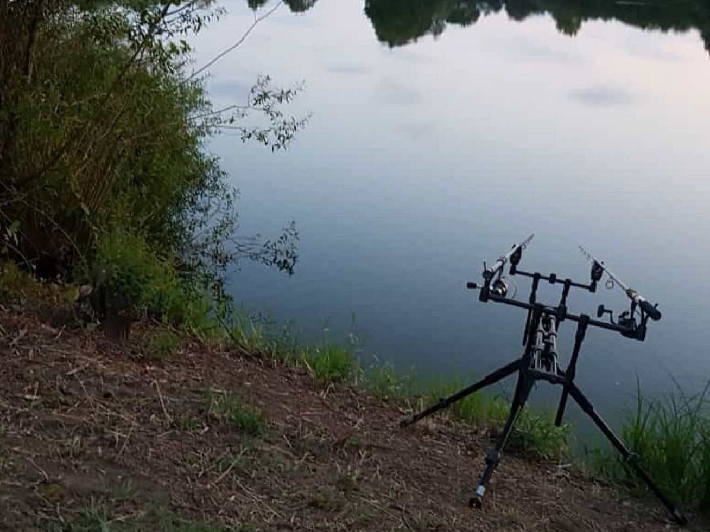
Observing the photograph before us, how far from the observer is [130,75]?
260 inches

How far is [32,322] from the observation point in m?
4.62

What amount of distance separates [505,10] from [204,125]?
4886 cm

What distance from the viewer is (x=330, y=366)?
5833 millimetres

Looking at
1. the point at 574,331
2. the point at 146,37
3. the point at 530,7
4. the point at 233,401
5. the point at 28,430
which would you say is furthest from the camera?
the point at 530,7

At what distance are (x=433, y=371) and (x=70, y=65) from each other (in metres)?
3.57

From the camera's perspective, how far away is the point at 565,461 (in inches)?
190

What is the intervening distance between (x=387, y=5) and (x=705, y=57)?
16426mm

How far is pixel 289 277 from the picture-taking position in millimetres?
9100

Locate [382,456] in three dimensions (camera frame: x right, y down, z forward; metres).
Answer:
(0.12, 0.83, 4.00)

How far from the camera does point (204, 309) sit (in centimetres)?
635

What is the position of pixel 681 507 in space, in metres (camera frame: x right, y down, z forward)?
(1.55, 1.15, 4.41)

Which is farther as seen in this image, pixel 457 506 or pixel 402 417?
pixel 402 417

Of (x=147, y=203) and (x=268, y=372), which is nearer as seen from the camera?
(x=268, y=372)

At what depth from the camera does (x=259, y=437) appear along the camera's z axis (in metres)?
3.71

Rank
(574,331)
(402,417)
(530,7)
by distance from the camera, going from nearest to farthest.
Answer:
(402,417) → (574,331) → (530,7)

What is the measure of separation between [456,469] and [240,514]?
1.47 meters

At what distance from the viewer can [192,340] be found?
5.48m

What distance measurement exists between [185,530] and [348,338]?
479 cm

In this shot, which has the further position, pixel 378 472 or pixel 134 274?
pixel 134 274

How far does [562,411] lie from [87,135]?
12.4 ft

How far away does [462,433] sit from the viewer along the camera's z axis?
486 centimetres

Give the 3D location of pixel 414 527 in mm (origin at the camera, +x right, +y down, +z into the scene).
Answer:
(210, 927, 3263)
